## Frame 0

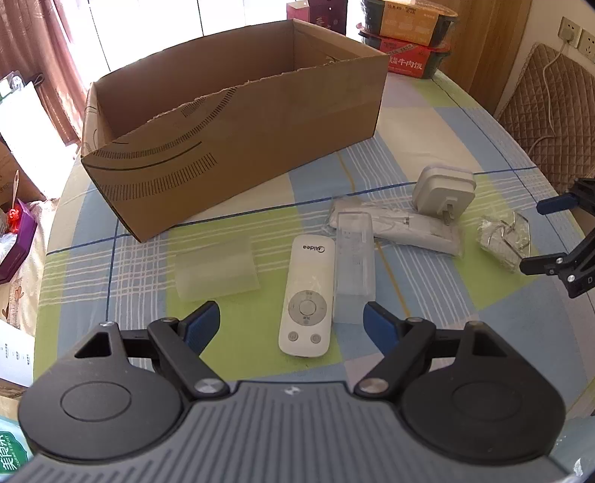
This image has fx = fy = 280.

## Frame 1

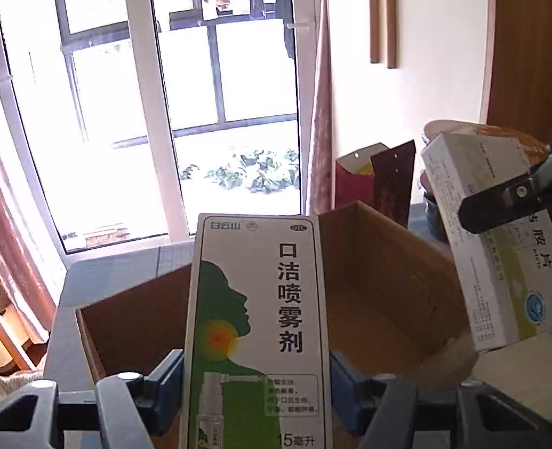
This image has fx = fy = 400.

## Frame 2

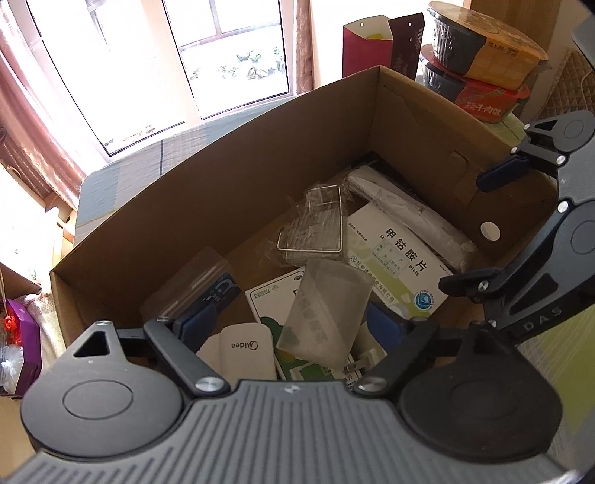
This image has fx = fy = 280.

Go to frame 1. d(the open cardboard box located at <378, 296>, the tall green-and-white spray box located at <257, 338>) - 374 millimetres
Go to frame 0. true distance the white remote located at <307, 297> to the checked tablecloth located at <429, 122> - 366 millimetres
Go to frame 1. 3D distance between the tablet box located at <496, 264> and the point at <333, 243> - 299 millimetres
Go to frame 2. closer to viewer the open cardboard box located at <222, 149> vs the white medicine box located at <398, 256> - the open cardboard box
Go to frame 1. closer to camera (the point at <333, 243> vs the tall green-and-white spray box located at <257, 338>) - the tall green-and-white spray box located at <257, 338>
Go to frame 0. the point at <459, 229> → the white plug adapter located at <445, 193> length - 45 millimetres
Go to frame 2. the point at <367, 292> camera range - 197 millimetres
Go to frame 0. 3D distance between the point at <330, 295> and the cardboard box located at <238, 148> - 165 millimetres
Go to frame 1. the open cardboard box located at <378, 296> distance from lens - 482 millimetres
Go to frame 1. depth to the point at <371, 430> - 72 millimetres
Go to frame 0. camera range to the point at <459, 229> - 268 millimetres
